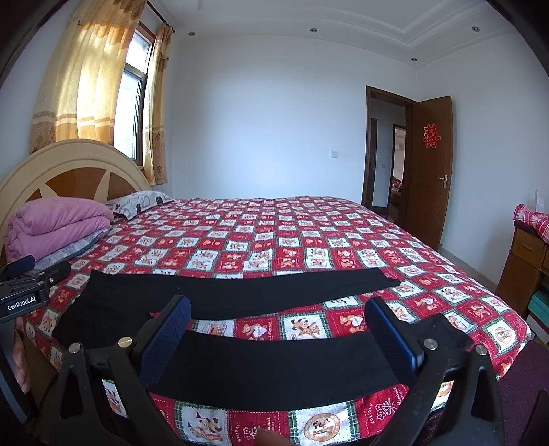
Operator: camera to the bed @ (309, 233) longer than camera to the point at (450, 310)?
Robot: yes
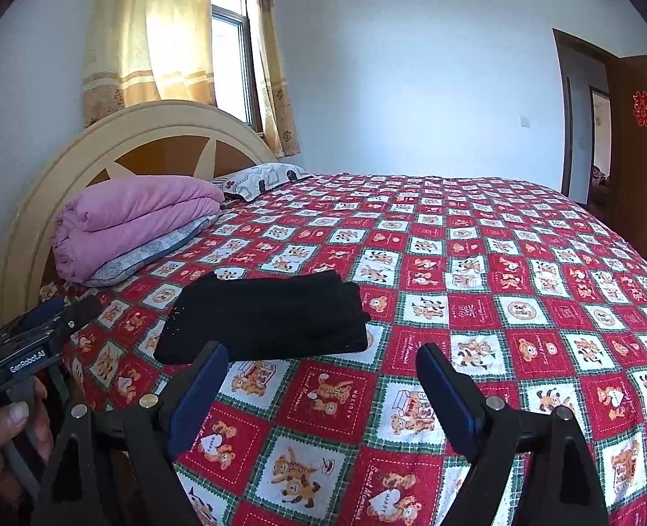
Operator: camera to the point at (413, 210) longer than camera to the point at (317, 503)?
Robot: yes
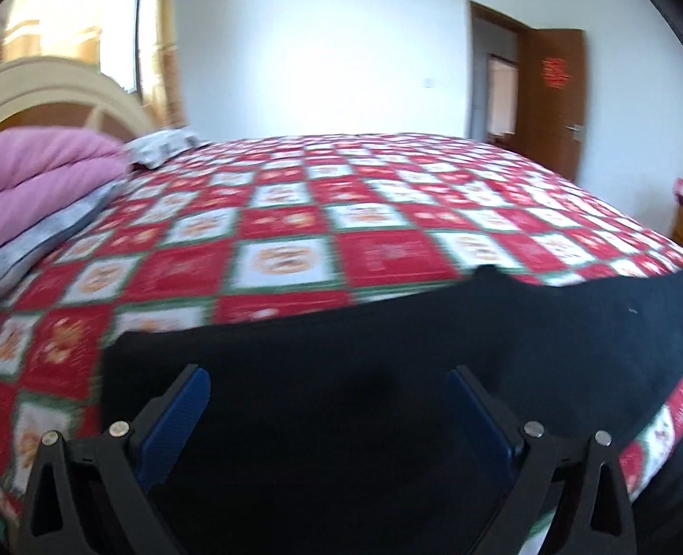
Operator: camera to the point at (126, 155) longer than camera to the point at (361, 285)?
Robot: yes
